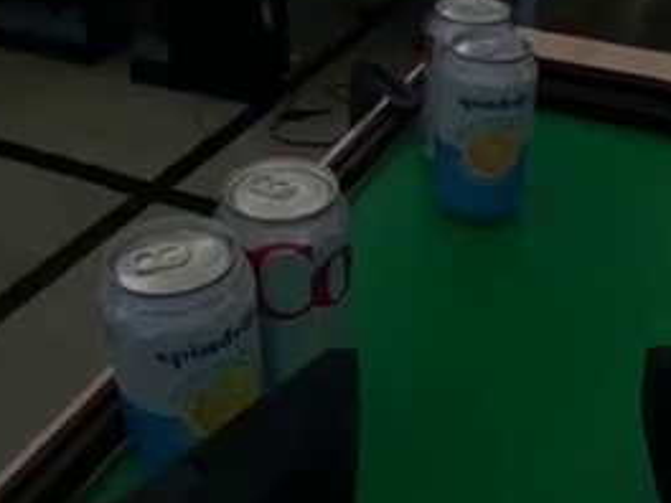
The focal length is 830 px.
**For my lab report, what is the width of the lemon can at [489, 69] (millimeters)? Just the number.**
63

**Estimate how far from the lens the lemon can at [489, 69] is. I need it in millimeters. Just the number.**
524

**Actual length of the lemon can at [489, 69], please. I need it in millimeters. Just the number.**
127

